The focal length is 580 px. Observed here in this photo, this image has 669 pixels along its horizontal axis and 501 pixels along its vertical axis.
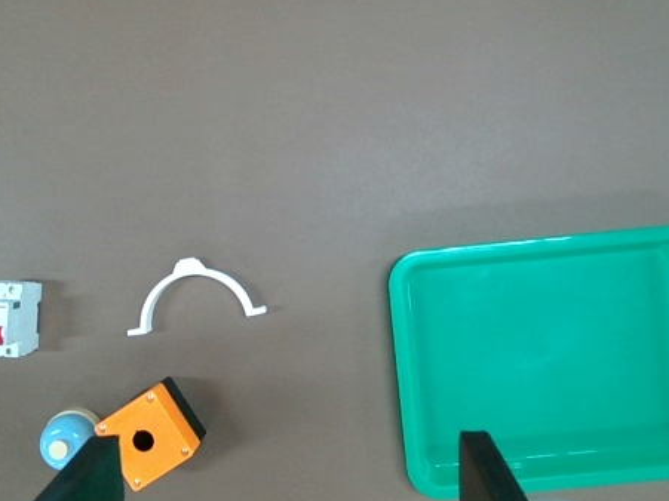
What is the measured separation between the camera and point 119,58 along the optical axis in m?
0.630

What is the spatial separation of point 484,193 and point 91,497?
1.825 feet

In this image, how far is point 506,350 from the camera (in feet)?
2.069

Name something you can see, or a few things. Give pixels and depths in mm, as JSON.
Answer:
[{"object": "green tray", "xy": [548, 260], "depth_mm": 627}]

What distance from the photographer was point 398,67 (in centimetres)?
62.7

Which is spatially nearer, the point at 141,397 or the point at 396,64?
the point at 141,397

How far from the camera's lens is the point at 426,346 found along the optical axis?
63.2 cm

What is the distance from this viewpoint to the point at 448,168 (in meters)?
0.628

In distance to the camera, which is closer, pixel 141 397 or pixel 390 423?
pixel 141 397

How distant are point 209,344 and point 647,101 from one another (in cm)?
55.0

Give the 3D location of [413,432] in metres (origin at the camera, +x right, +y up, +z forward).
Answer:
(0.083, -0.192, 0.613)

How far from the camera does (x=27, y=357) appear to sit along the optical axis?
0.637 meters

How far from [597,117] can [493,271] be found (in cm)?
20.4

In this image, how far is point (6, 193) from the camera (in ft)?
2.080

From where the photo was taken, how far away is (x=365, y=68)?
2.058 feet

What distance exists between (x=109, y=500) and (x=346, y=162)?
517 mm

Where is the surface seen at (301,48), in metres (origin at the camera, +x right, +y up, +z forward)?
(-0.036, 0.224, 0.628)
